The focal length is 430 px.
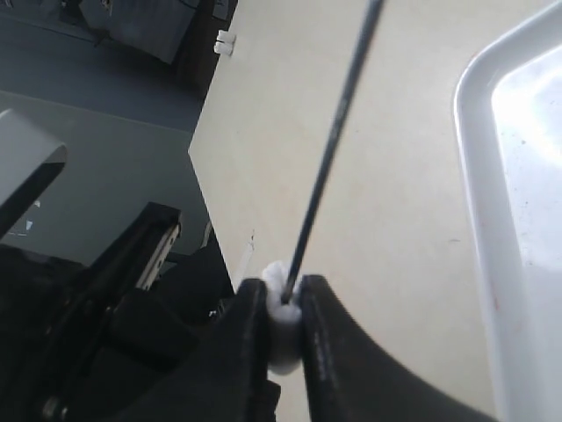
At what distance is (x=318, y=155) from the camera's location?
1.292 ft

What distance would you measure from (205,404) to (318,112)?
0.365 metres

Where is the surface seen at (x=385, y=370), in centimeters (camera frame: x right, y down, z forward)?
(1.8, 3.0, 7.3)

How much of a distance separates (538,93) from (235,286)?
0.378 m

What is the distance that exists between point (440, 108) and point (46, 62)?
70.66 inches

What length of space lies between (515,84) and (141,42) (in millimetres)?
1798

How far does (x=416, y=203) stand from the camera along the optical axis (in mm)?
273

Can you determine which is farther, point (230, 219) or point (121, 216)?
point (121, 216)

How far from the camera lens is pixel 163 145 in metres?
1.581

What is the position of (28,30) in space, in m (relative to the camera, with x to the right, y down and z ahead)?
(-1.088, -0.703, 1.891)

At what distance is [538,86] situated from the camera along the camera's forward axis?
211 millimetres

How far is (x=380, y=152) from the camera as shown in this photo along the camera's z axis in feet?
1.032

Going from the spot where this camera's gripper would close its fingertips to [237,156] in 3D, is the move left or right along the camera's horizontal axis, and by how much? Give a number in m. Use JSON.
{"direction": "left", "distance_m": 0.058}

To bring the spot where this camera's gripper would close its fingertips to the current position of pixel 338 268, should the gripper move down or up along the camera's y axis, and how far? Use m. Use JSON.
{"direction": "down", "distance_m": 0.025}

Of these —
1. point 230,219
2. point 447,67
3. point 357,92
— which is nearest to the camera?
point 447,67

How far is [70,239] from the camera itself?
5.518 feet

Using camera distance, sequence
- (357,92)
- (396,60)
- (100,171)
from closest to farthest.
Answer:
1. (396,60)
2. (357,92)
3. (100,171)

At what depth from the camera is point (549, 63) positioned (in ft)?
0.685

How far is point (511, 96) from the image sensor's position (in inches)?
8.81

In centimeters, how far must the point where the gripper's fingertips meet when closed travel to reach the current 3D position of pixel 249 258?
36.6

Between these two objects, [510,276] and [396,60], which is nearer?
[510,276]

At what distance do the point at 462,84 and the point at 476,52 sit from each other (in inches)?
1.08

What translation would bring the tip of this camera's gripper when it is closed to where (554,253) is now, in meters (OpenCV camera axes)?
(0.118, -0.007, 0.069)

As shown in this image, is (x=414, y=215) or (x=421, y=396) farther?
(x=414, y=215)

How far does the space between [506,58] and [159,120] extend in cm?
147.6

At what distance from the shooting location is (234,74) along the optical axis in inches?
26.15

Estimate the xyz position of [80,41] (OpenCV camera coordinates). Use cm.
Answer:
(-89.5, -67.7, 196.0)
